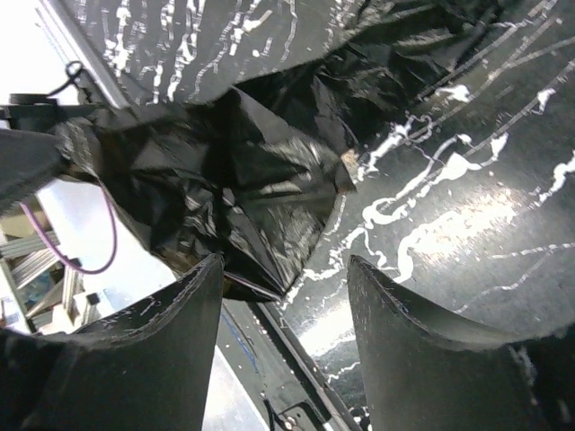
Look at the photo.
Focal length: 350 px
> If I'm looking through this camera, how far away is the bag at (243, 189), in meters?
0.172 m.
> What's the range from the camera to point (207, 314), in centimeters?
11.7 cm.
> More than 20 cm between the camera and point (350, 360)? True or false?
True.
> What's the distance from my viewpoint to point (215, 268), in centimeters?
13.1 cm.
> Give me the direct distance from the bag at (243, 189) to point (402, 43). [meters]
0.164 m.
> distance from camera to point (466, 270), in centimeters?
25.5 cm.
